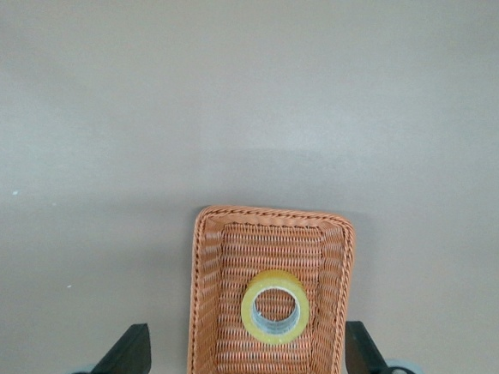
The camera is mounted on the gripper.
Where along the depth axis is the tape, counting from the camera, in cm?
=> roughly 54.5 cm
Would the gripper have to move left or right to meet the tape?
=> right
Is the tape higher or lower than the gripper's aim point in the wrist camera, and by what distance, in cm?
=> 18.9 cm down
